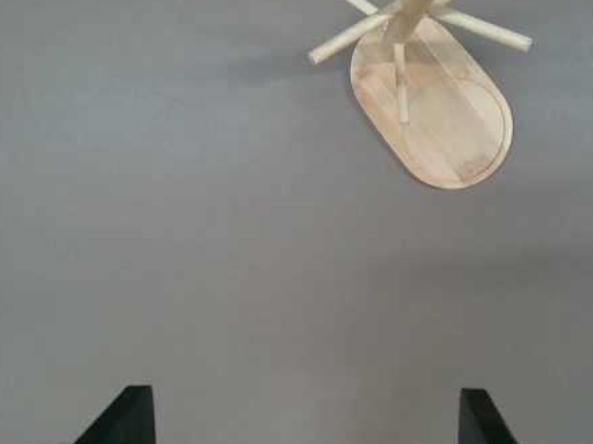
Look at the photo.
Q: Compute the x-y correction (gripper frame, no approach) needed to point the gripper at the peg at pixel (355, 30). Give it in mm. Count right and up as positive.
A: 21, 178
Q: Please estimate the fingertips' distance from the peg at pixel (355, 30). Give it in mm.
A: 278
